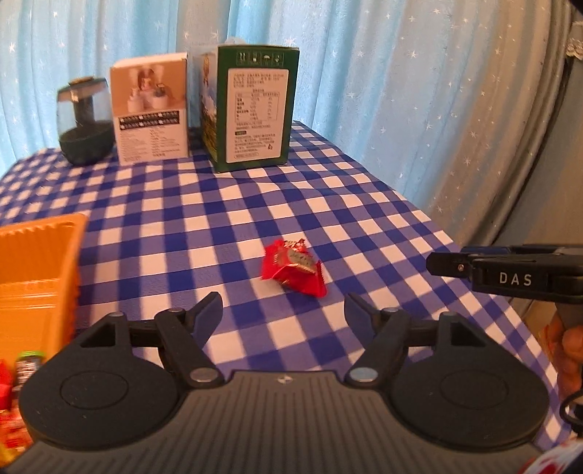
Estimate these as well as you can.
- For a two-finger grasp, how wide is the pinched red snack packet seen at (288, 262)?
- 5.8 cm, roughly.
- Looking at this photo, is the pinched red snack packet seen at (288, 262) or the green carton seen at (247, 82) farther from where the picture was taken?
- That's the green carton.
